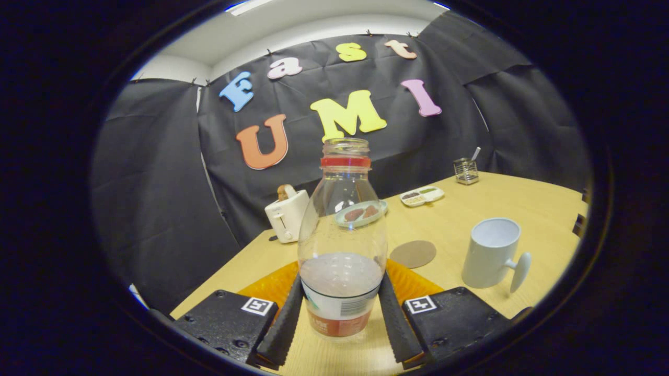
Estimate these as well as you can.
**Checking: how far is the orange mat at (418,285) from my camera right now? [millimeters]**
About 87 mm from the camera.

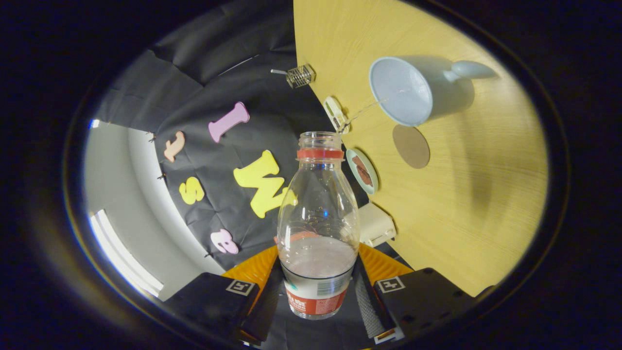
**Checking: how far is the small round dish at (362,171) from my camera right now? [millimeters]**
About 563 mm from the camera.

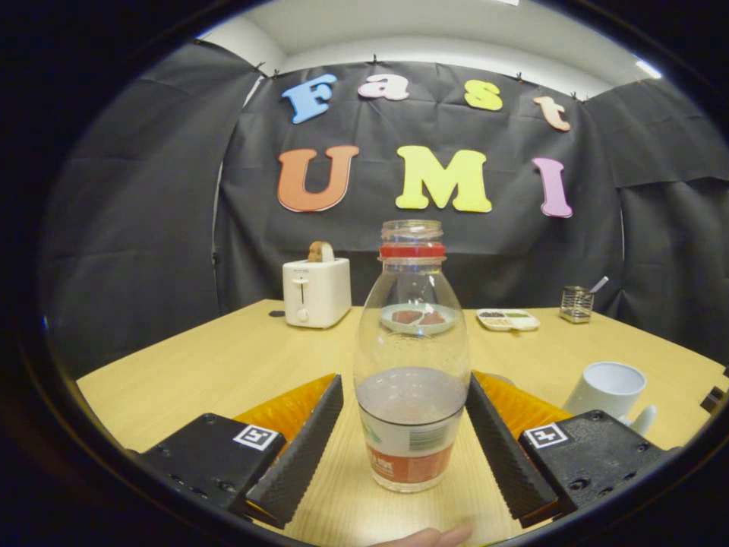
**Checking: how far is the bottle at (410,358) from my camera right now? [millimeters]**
About 104 mm from the camera.

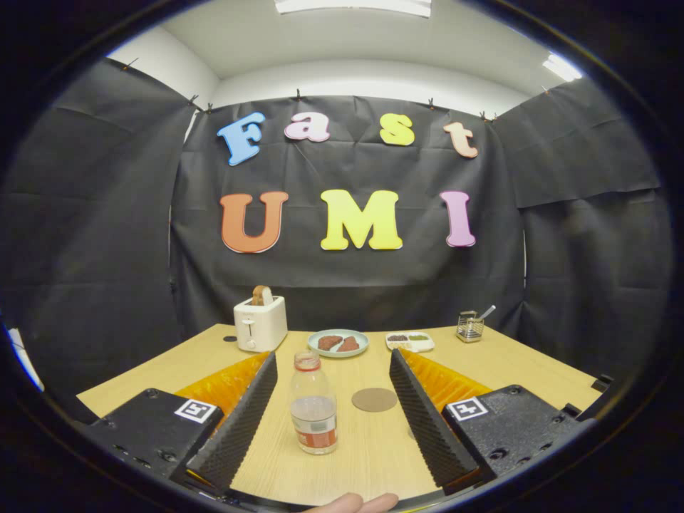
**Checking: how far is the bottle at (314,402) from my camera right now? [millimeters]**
About 216 mm from the camera.

